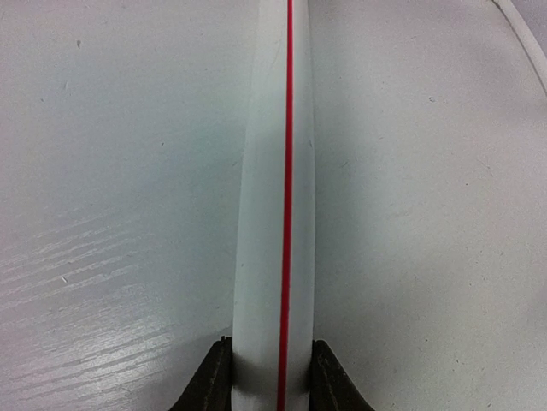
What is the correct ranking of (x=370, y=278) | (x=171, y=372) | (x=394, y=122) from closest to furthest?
(x=171, y=372) → (x=370, y=278) → (x=394, y=122)

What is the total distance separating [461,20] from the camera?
0.655 ft

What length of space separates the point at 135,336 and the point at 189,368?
0.021 meters

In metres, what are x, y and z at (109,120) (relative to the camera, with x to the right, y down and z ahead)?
(-0.061, -0.033, 0.100)

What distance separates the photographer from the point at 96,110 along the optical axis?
0.100m

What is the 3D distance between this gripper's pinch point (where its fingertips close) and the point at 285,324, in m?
0.016

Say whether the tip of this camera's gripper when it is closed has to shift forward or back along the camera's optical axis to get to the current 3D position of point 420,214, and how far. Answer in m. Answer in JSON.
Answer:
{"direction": "forward", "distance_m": 0.030}

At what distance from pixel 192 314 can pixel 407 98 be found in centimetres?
14.7

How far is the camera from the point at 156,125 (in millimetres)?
105

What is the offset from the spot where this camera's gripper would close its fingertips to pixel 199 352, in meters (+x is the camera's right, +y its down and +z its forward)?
(-0.025, -0.002, -0.004)

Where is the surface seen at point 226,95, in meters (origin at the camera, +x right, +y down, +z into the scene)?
(-0.017, -0.045, 0.115)

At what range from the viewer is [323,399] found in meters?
0.064

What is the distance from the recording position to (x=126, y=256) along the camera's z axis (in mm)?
91

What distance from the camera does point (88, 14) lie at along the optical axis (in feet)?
0.358

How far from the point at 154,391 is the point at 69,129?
10.2 cm

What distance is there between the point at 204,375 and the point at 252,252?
44 millimetres

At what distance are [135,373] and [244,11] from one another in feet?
0.550

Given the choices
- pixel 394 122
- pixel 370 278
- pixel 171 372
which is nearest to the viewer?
pixel 171 372

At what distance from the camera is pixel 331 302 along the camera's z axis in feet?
0.343

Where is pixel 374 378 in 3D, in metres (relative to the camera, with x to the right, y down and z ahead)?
(0.044, 0.070, 0.101)

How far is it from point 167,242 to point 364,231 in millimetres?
76

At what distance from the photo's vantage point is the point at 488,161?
0.150 metres

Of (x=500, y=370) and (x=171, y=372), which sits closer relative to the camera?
(x=171, y=372)

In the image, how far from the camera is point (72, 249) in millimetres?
87

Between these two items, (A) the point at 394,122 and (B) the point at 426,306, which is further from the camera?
(A) the point at 394,122

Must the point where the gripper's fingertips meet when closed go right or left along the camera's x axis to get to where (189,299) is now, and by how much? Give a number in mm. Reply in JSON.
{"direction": "left", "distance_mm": 28}
